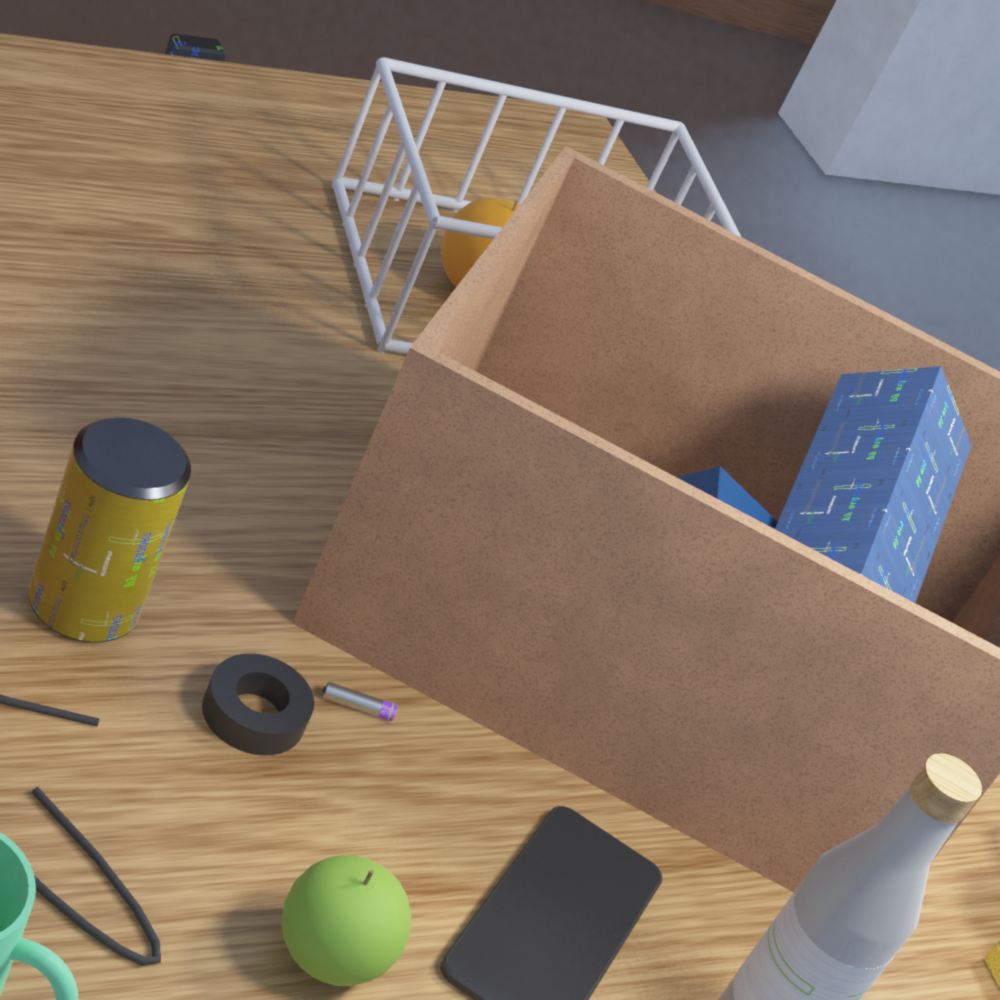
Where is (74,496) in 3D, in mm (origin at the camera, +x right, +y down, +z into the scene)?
(-233, -2, 1128)

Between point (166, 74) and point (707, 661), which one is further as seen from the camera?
point (166, 74)

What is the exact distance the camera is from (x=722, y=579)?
1145 mm

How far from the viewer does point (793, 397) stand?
140.5 cm

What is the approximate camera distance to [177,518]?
4.249 feet

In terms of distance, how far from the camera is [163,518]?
113.8cm

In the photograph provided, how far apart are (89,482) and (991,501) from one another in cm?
62.3

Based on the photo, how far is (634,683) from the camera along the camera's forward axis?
1202 millimetres

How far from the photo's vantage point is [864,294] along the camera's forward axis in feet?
12.618

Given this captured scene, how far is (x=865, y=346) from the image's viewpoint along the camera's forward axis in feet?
4.490

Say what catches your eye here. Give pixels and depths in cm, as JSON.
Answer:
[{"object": "bottle", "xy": [859, 897], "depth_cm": 103.5}, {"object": "box", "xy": [881, 476], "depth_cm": 122.7}]

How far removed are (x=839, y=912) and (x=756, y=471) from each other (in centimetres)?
46.5

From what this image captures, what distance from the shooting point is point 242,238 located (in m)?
1.555

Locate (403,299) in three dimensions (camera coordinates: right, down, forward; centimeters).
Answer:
(-6.9, -14.4, 147.9)

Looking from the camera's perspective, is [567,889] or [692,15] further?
[692,15]

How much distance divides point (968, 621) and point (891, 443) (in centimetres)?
21.4

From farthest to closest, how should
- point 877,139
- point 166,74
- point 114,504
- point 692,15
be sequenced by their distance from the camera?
point 692,15 → point 877,139 → point 166,74 → point 114,504

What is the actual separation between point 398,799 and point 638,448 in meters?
0.383
